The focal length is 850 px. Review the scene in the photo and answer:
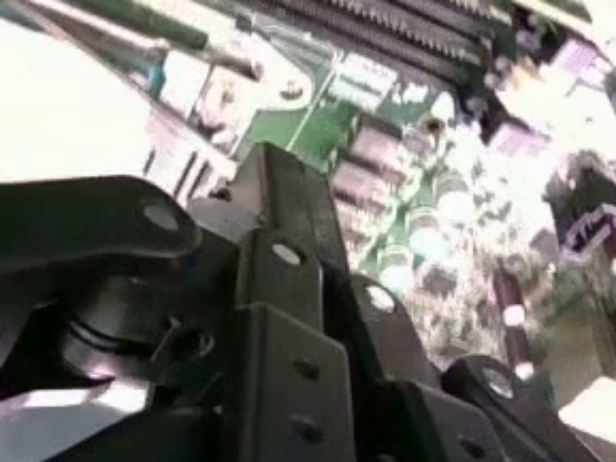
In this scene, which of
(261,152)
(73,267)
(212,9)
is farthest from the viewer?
(212,9)

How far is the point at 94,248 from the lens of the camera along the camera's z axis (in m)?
0.10

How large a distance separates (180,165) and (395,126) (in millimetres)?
49

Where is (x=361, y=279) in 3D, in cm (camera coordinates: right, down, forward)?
(0.8, 0.7, 12.9)

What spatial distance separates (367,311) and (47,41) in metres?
0.09

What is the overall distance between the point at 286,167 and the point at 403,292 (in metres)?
0.08

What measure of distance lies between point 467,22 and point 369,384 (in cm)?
9.0

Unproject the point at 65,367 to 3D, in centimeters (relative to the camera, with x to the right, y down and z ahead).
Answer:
(-3.1, 1.7, 10.5)

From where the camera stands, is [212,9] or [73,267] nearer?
[73,267]

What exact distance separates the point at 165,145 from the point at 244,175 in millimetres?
45

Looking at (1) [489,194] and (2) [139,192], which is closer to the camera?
(2) [139,192]

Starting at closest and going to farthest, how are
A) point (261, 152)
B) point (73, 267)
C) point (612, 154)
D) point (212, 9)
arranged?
point (73, 267) < point (261, 152) < point (212, 9) < point (612, 154)

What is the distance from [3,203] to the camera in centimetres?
9.5

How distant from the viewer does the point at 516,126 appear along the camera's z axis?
16.7 cm

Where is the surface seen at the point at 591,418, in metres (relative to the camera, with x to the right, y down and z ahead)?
(0.067, 0.045, 0.207)

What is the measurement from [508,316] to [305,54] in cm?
8.2

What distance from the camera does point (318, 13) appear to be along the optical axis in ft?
0.55

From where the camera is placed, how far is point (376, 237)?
0.696 feet

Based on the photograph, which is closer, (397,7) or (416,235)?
(397,7)

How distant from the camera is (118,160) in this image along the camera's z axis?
19.1cm

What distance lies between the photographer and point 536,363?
0.739 ft

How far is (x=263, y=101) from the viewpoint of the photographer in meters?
0.18

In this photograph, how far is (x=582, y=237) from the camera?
0.20 metres
